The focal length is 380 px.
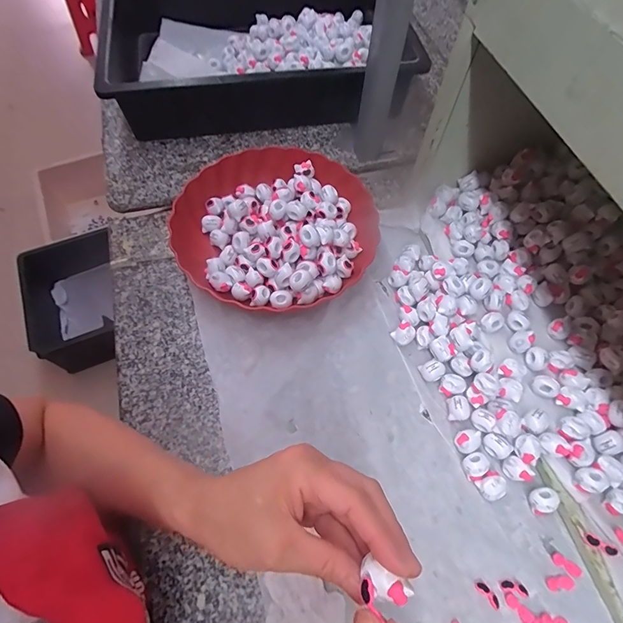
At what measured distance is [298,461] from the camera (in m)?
0.216

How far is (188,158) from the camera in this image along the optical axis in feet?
1.852

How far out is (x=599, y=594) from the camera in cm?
33.5

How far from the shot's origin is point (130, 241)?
0.498 meters

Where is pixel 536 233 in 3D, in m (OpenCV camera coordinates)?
(0.259, -0.090, 0.436)

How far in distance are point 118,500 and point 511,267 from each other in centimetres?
46.1

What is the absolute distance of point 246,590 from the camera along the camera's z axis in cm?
32.9

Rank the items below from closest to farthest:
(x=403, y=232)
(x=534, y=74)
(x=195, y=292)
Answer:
1. (x=534, y=74)
2. (x=195, y=292)
3. (x=403, y=232)

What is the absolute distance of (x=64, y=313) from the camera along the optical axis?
50.72 inches

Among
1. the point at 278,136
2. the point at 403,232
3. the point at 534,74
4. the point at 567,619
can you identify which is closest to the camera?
the point at 534,74

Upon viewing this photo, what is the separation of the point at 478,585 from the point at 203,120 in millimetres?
649

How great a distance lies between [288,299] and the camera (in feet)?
1.438

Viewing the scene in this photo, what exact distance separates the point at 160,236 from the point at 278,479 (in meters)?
0.394

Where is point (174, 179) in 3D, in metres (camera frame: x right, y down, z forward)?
(-0.197, -0.190, 0.545)

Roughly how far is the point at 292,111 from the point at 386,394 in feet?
1.472

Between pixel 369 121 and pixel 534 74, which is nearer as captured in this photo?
pixel 534 74

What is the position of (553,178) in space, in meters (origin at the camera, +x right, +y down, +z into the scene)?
(0.301, -0.166, 0.469)

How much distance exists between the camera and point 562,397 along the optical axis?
15.11 inches

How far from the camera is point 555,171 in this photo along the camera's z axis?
1.539 ft

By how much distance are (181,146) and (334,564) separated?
573 millimetres

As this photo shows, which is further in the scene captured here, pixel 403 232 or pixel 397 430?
pixel 403 232

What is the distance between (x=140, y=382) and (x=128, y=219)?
23.7 centimetres

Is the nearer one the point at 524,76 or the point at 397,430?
the point at 524,76
